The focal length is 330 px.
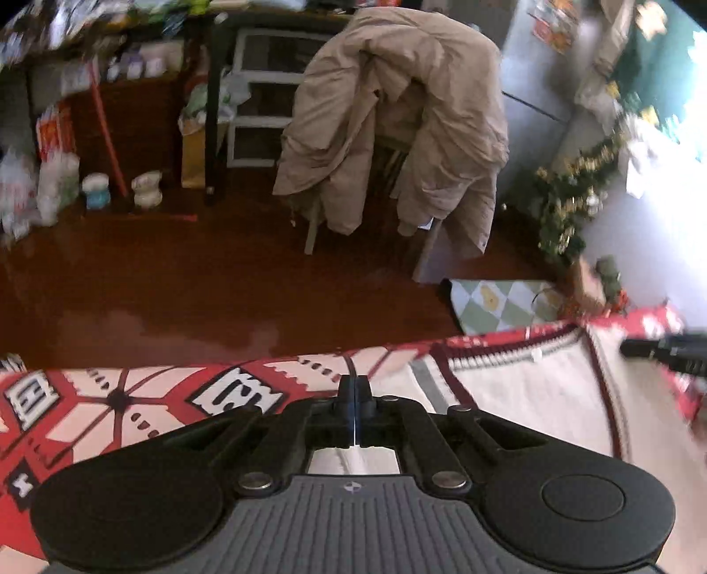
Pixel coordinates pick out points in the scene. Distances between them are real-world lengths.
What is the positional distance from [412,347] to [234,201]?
120.4cm

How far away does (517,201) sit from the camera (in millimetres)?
1333

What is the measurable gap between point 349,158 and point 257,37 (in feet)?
2.791

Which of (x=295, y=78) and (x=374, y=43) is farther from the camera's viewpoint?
(x=295, y=78)

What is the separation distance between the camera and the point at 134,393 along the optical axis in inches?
5.57

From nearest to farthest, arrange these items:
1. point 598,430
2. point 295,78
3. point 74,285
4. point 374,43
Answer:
1. point 598,430
2. point 374,43
3. point 74,285
4. point 295,78

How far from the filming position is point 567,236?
3.915 ft

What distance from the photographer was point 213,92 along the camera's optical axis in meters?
0.843

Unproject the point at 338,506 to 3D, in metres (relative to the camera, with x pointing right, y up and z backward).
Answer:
(-0.003, -0.037, -0.053)

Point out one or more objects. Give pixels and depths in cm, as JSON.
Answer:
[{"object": "beige coat", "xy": [397, 111], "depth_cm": 65.4}, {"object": "red patterned cover", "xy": [132, 398], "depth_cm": 14.0}]

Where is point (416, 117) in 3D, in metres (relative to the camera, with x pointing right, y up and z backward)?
(0.144, 0.441, -0.661)

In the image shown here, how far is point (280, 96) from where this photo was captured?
1.167 m

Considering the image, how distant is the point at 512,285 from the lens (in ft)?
3.793

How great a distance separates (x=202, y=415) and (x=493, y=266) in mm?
1287

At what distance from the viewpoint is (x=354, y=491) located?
0.189ft

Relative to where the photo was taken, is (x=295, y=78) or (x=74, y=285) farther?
(x=295, y=78)

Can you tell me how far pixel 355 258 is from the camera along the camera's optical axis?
3.641ft

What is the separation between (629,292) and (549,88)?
0.928 m
